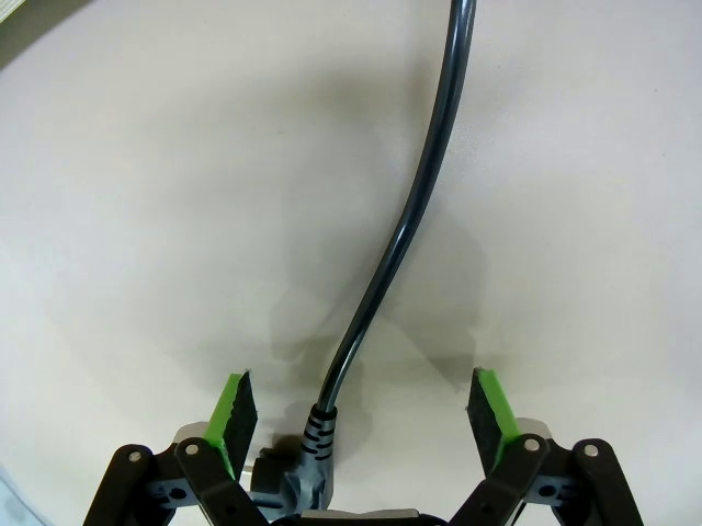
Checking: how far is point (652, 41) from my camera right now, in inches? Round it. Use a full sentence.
The z-distance from the camera to point (652, 41) is 4 in.
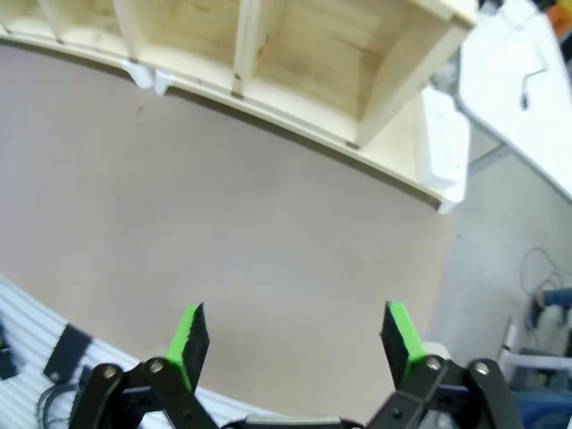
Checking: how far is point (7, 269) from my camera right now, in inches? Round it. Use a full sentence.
The z-distance from the camera to point (7, 269) is 15 in.
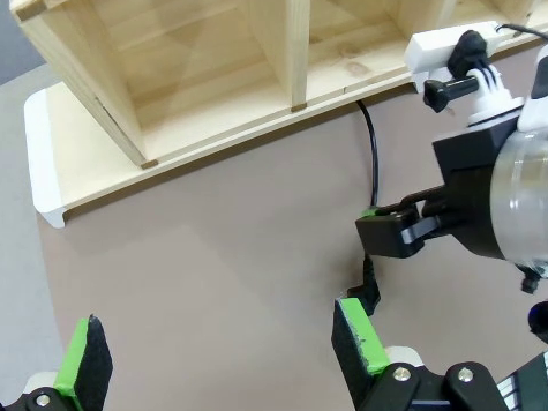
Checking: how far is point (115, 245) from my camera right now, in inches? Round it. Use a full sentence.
The z-distance from the camera to point (115, 245) is 20 in.
